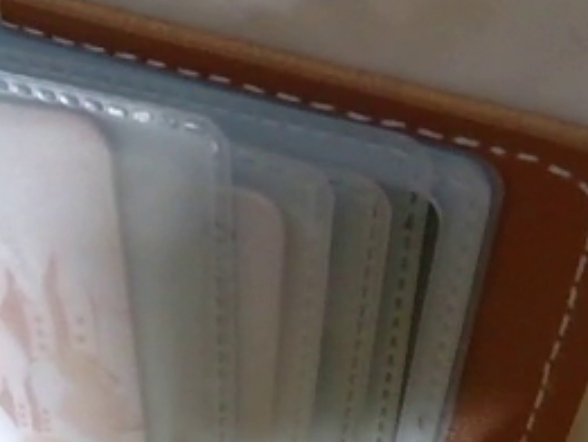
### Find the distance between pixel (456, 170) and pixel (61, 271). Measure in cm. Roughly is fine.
Around 4 centimetres.

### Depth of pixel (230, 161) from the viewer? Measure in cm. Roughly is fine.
Close to 7 centimetres.

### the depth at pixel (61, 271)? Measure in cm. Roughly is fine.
About 8 centimetres from the camera.

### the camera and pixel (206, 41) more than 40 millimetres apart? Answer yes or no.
Yes.

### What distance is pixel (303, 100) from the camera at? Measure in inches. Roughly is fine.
It's 3 inches away.

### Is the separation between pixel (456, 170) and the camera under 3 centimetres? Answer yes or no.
No.

